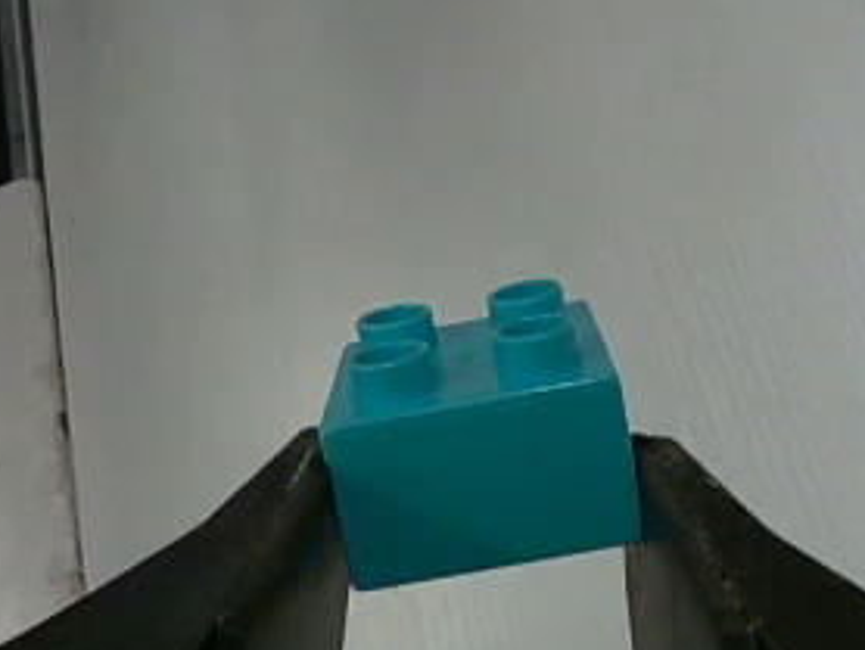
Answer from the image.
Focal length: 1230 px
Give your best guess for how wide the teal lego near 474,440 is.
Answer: I'd put it at 0.032 metres.
